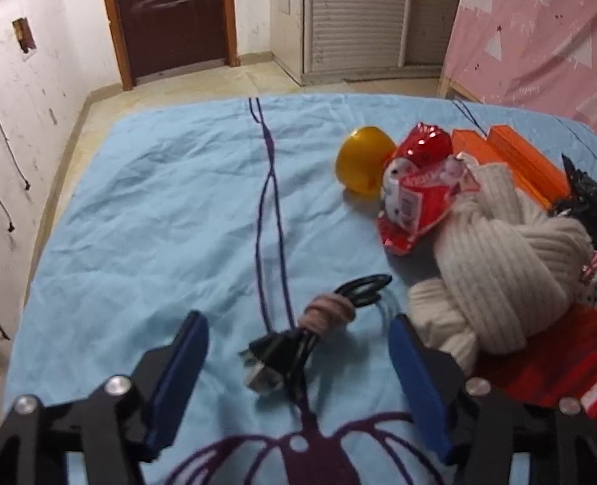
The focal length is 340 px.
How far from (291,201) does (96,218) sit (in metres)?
0.123

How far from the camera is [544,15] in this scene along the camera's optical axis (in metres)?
0.948

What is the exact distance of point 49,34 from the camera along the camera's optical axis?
49.34 inches

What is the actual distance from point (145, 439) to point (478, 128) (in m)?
0.331

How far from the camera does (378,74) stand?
6.907ft

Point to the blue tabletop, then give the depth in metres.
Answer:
[183, 200], 0.198 metres

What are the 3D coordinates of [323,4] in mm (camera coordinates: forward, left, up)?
(1634, -149, 1397)

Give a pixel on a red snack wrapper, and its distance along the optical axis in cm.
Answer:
[419, 192], 13.4 cm

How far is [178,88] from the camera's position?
2042 mm

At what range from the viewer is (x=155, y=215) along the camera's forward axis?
0.619 ft

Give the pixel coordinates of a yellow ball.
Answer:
(363,159)

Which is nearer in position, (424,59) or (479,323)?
(479,323)

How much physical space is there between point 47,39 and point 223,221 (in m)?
2.031

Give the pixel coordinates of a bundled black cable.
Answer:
[293, 352]

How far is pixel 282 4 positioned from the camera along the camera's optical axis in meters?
1.817

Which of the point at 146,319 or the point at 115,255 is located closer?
the point at 146,319

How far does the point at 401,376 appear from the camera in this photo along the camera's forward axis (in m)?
0.102

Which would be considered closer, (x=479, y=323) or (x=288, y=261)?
(x=479, y=323)

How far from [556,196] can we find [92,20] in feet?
8.497

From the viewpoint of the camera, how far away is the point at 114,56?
1895 millimetres

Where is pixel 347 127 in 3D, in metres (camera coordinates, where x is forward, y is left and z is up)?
(0.259, -0.039, 0.092)
